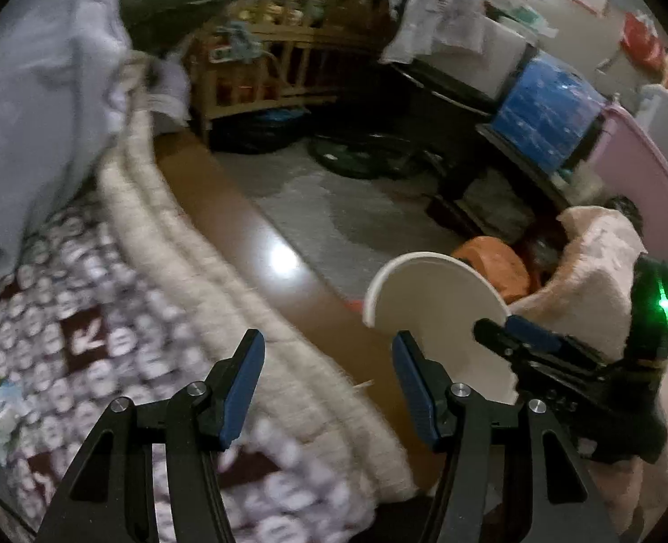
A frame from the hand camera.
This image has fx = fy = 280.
### Find the distance between the point near (206, 282) and the camera. Answer in a sentence.
From the viewpoint of this photo, the point near (206, 282) is 16.4 cm away.

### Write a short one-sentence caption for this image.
An open gripper hovers at a bedside in a cluttered room.

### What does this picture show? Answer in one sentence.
A gripper's open black jaws are over the edge of a bed with patterned bedding, beside a white bucket and a cluttered room.

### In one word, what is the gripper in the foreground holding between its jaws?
Nothing

### I want to know how far the point near (493, 264) is from the camera. Answer in a sentence.
The depth of the point near (493, 264) is 71.4 cm.

### How far away from the viewer does the brown wooden bed rail near (260, 242) sit? Answer in a sentence.
The depth of the brown wooden bed rail near (260, 242) is 23.2 cm.

### Camera-to-white bucket near (426, 291) range? Answer in a sentence.
The z-distance from the camera to the white bucket near (426, 291) is 45.1 cm.

